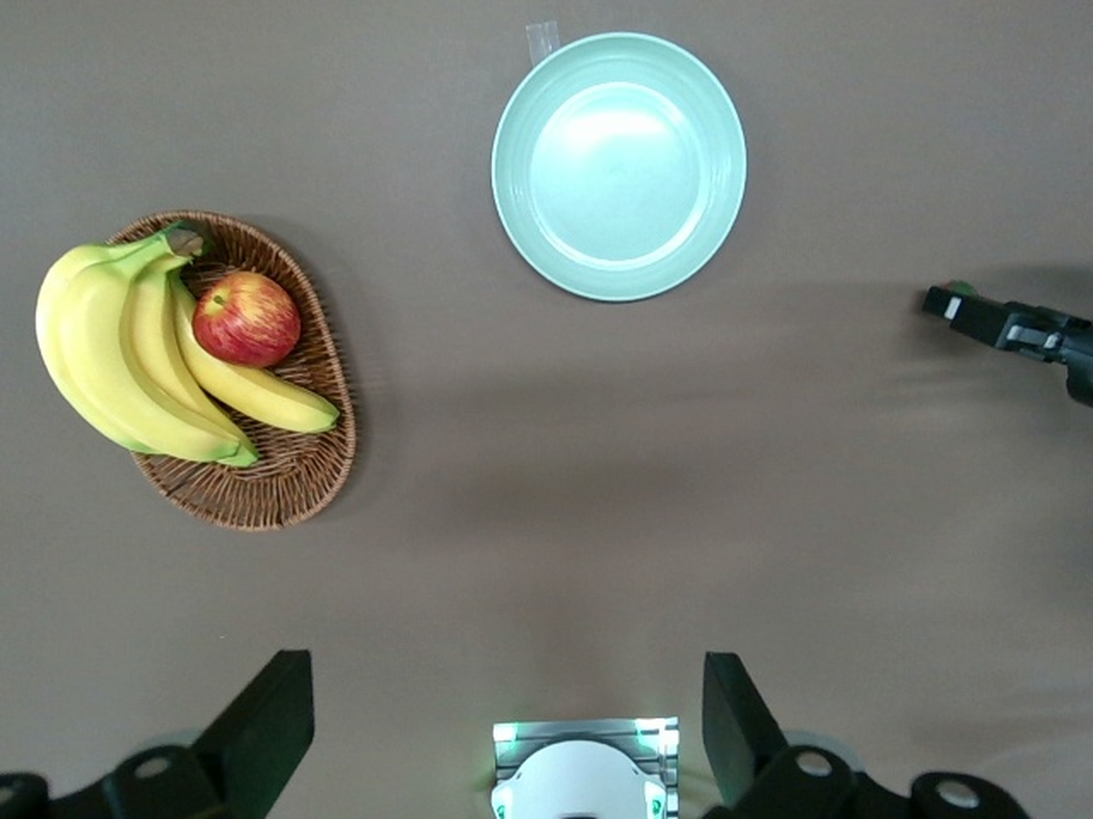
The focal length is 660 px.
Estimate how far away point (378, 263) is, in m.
0.557
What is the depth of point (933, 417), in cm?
59.2
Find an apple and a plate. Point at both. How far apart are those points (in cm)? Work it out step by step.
Apple: pixel (245, 316), depth ≈ 49.6 cm
Plate: pixel (620, 154), depth ≈ 52.5 cm
Gap in the image plane ≈ 31.5 cm
Depth gap = 52.5 - 49.6 = 2.9 cm
Straight-line distance = √(gap in the image plane² + depth gap²) = √(31.5² + 2.9²) = 31.6 cm
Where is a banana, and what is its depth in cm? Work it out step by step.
Location: (93, 311)
Edges: (101, 263), (162, 453)
Apparent span = √((162 - 101)² + (453 - 263)²) = 200 px
Actual span ≈ 14.3 cm
Depth = focal length · actual span / apparent span = 660 · 14.3 / 200 = 47.2 cm
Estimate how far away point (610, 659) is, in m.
0.667
